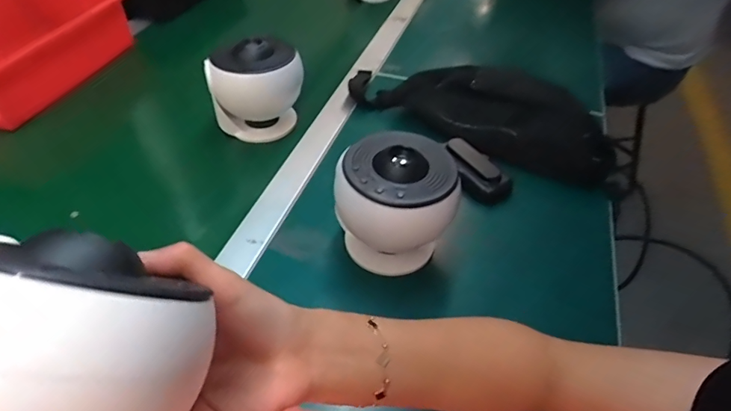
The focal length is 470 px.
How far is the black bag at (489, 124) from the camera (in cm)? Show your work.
Opposite edges: (361, 70), (611, 172)
Physical span ≈ 36.4 cm
Span in the image = √((611 - 361)² + (172 - 70)²) = 270 px
Distance from the camera = focal length × physical span / span in the image = 470 × 36.4 / 270 = 63.4 cm
